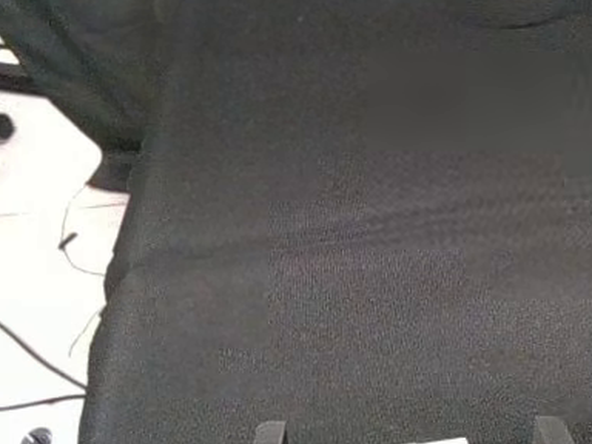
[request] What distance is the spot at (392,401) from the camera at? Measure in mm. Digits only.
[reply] 214
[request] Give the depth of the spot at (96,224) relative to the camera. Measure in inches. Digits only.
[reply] 51.3
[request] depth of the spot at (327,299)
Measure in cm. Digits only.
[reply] 24.4
